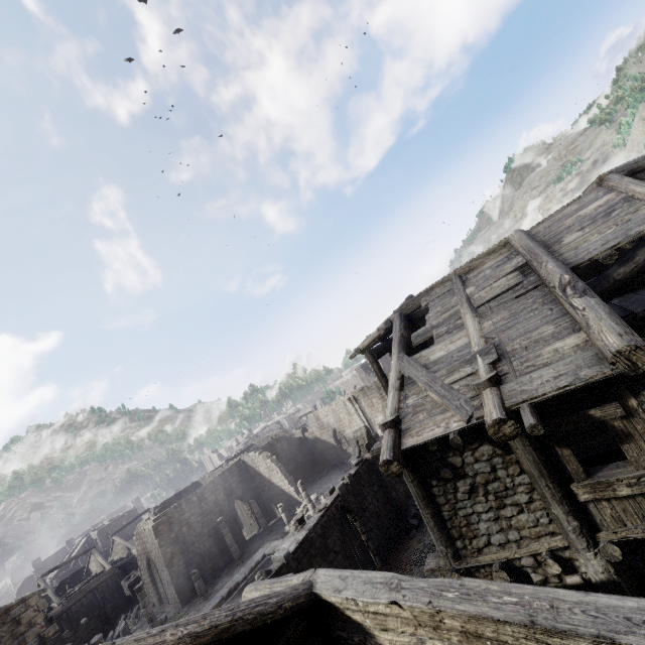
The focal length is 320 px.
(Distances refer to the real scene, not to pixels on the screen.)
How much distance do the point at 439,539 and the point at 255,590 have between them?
415 cm

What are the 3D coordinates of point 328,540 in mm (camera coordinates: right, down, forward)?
(248, 9752, 14414)

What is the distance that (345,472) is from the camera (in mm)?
34344

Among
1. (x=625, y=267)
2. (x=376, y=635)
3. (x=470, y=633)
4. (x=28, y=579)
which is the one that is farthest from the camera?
(x=28, y=579)

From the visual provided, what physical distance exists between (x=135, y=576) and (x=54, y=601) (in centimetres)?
900

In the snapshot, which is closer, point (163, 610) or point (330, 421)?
point (163, 610)

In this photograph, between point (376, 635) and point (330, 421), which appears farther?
point (330, 421)

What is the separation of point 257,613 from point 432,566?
5266mm

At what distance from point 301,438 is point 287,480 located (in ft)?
35.5

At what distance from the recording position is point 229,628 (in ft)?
12.6

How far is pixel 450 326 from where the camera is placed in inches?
366

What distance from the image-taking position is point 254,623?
400cm

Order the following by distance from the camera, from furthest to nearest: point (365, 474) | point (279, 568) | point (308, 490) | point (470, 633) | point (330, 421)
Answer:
point (330, 421) → point (308, 490) → point (365, 474) → point (279, 568) → point (470, 633)

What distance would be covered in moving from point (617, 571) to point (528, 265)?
6618 millimetres

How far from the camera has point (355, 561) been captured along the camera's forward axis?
15359 millimetres

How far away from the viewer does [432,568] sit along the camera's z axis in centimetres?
752

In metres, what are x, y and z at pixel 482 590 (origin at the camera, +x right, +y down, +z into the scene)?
(1.56, 2.61, 3.14)

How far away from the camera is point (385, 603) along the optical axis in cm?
362

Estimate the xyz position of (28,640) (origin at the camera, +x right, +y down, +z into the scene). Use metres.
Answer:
(-14.16, 15.33, 15.55)

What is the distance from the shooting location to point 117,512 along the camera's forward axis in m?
75.6

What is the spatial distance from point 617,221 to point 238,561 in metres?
32.7

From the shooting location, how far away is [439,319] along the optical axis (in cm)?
989

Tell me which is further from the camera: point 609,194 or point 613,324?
point 609,194
